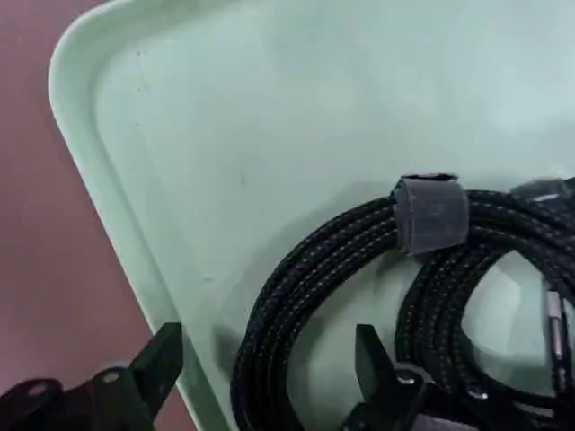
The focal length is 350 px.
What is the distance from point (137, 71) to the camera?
149 mm

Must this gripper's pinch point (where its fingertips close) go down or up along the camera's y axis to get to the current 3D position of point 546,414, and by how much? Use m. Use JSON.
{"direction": "down", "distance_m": 0.031}

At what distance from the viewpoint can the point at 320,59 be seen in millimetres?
148

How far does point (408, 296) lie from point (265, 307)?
6.4 centimetres

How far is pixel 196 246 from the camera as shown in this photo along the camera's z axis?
0.532 feet

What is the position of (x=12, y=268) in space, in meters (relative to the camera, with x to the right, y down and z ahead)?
(-0.133, 0.023, 0.166)

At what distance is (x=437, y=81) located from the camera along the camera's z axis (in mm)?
148

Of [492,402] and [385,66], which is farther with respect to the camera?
[385,66]

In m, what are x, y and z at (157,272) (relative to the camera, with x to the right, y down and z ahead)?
(-0.062, 0.025, 0.164)

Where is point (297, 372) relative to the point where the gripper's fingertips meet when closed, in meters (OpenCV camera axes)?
(0.013, 0.024, 0.014)

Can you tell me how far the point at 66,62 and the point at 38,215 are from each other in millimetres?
70

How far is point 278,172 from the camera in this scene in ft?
0.512

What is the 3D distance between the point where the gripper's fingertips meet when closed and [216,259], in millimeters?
42

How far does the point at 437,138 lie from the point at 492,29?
4.9cm

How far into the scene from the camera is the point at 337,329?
167 mm

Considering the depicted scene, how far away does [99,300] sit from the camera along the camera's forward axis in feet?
0.552

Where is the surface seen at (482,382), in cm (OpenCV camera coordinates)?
(8.8, 7.4, 15.7)

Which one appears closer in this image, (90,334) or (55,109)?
(55,109)

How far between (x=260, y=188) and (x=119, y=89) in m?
0.075

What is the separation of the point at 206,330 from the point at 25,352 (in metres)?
0.093

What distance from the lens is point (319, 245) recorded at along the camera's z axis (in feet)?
0.472

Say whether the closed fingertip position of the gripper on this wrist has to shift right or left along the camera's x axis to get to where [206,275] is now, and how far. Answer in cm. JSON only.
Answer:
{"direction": "left", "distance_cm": 3.1}

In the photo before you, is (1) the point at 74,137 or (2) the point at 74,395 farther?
(1) the point at 74,137

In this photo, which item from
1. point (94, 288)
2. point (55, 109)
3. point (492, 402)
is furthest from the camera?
point (94, 288)

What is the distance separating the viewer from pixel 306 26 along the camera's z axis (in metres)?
0.146

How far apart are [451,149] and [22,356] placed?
22.9 centimetres

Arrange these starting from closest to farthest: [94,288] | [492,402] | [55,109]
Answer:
[492,402], [55,109], [94,288]
